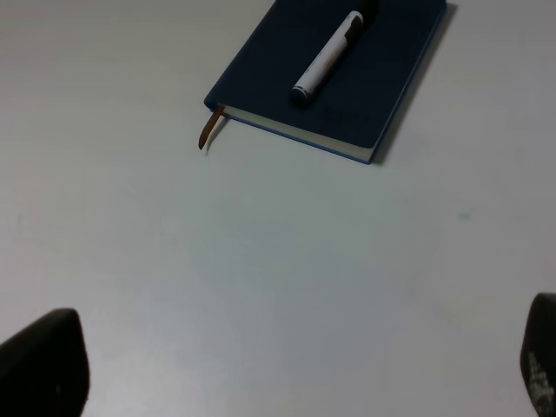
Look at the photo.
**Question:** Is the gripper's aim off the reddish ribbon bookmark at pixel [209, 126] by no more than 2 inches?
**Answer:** no

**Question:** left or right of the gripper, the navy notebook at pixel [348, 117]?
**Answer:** Right for the navy notebook at pixel [348, 117].

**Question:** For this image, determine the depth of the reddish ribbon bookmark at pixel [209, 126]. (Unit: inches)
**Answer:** 17.0 inches from the camera.

